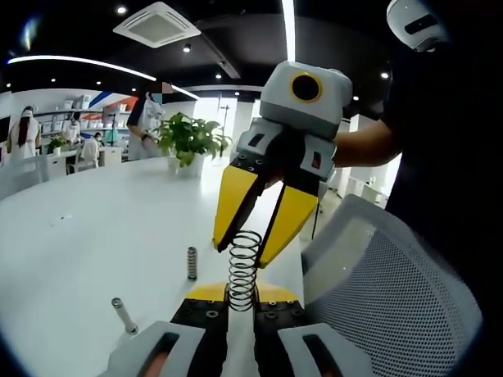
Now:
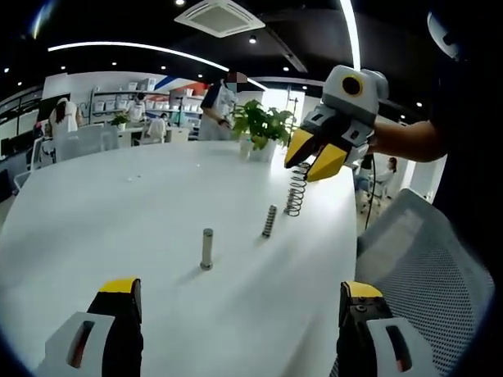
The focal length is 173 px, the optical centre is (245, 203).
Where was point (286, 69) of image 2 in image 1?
[218, 76]
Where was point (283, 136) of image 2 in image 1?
[211, 148]
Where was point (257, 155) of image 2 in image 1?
[185, 171]
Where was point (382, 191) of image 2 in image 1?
hidden
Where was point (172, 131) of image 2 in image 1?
[105, 152]
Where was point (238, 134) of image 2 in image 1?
[165, 151]
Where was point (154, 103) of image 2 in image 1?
[88, 122]
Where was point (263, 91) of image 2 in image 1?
[195, 100]
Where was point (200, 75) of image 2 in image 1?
[133, 89]
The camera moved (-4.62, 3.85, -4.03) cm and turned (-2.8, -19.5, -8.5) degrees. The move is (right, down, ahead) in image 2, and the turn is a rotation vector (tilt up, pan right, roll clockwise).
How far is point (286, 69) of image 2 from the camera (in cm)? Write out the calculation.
In image 1: (218, 76)
Lens distortion: too large to triangulate
Depth ≈ 385.4 cm
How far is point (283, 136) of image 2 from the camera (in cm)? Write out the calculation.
In image 1: (211, 148)
Lens distortion: small
With the camera's turn undone = (211, 148) rotated by (2.8, 19.5, 8.5) degrees = (280, 138)
Parallax in x = 280 − 283 = -3 px, too small to triangulate
Depth ≈ 86.4 cm
